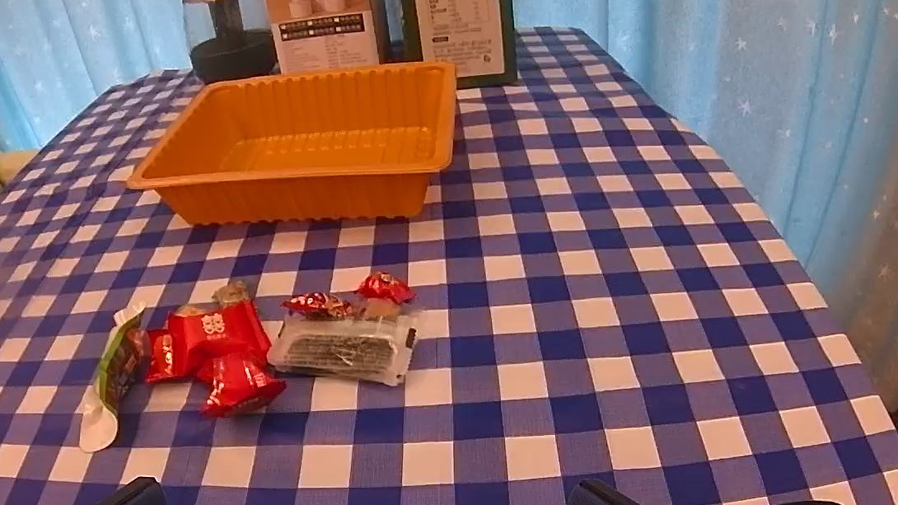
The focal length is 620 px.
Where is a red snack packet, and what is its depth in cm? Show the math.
Location: (380, 284)
Edge pixels: (362, 282), (414, 292)
Apparent span = √((414 - 362)² + (292 - 282)²) = 53 px
Actual span ≈ 3.7 cm
Depth = focal length × actual span / apparent span = 620 × 3.7 / 53 = 43.3 cm
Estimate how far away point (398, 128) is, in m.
0.609
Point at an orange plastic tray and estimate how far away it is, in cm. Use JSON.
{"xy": [353, 143], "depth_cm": 60.2}
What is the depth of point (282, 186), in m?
0.479
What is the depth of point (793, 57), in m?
0.733
